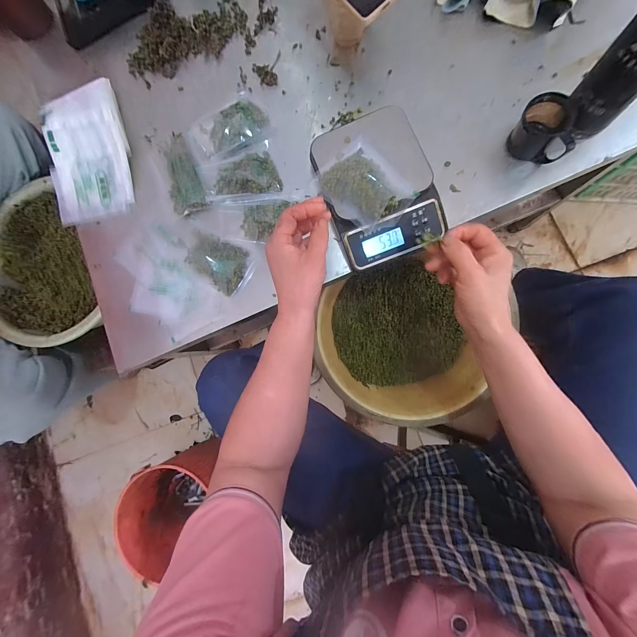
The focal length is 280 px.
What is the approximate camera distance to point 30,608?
0.882 meters

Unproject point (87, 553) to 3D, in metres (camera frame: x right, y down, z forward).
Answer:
(-0.832, 0.848, 1.015)

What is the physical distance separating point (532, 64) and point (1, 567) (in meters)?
1.802

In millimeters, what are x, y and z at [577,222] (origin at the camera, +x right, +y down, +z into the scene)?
(770, -287, 838)

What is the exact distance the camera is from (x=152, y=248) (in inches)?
19.88

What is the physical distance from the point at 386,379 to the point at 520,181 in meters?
0.438

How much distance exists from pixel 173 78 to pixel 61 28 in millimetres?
301

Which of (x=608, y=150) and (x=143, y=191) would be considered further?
(x=143, y=191)

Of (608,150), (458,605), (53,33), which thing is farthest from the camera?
(53,33)

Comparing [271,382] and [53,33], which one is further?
[53,33]

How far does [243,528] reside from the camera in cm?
25.7

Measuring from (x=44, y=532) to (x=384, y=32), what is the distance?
1.751m

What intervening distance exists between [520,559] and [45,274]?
0.960m

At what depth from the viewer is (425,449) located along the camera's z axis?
1.392 ft

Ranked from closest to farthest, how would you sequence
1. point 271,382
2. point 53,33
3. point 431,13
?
1. point 271,382
2. point 431,13
3. point 53,33

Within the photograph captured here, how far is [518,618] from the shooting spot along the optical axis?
7.38 inches

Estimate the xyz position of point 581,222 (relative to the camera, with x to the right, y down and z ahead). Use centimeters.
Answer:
(77.9, -28.3, 83.6)

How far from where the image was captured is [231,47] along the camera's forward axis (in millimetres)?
533

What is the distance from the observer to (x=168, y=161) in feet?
1.670

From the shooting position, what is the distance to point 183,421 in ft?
3.165

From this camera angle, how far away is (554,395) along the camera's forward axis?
0.964 ft

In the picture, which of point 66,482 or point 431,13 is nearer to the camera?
point 431,13

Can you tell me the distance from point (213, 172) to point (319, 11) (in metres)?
0.352
